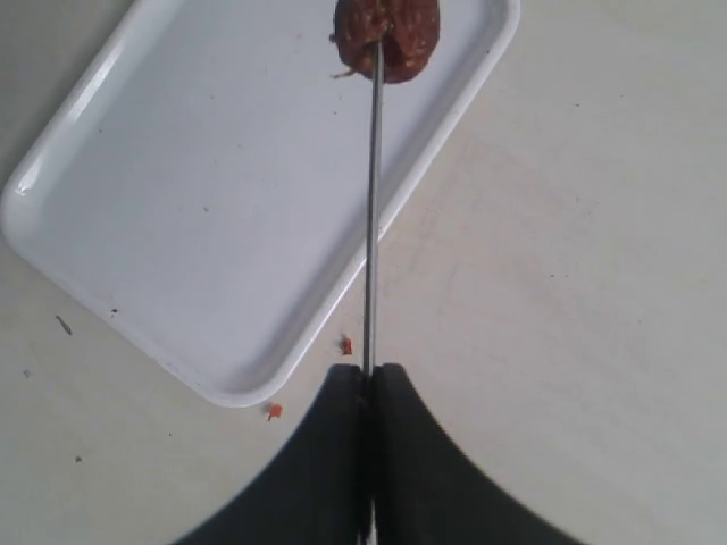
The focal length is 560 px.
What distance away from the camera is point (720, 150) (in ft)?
0.86

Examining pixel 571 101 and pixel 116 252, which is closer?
pixel 571 101

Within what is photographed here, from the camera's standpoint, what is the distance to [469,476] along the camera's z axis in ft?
0.25

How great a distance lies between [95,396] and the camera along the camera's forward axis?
0.961 ft

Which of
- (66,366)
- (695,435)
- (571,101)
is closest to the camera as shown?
(695,435)

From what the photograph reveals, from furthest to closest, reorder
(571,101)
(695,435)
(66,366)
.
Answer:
(66,366), (571,101), (695,435)

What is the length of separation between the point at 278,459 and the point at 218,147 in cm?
24.7

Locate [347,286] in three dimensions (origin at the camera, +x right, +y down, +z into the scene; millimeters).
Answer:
(-7, 18, 271)

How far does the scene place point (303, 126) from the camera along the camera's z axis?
0.974 feet

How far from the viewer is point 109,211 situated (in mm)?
308

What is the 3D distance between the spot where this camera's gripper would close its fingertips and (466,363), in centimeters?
15.3

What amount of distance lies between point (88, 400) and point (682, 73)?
1.109 feet

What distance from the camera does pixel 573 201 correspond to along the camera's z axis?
0.882 feet

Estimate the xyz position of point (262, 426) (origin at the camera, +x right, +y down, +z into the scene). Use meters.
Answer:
(-0.048, 0.087, 0.275)

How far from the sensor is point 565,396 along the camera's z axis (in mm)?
255

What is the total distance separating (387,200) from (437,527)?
222 millimetres

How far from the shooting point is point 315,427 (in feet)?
0.29

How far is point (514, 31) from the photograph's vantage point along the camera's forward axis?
28.2cm

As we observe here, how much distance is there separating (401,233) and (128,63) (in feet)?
0.61

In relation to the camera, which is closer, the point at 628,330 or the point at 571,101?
the point at 628,330

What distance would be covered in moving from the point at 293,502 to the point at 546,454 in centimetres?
21.3

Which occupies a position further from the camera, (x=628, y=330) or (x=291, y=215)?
(x=291, y=215)

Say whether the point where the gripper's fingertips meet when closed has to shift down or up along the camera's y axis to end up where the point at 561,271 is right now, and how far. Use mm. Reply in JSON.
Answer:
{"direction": "up", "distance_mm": 23}

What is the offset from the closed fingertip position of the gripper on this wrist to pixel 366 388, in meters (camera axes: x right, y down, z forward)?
(-0.001, -0.008, -0.015)

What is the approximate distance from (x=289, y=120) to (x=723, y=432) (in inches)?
9.82

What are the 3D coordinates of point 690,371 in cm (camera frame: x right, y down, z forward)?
(14.4, 5.3, 24.8)

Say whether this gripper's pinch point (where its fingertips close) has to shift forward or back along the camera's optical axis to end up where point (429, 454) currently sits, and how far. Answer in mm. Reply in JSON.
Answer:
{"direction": "back", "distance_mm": 39}
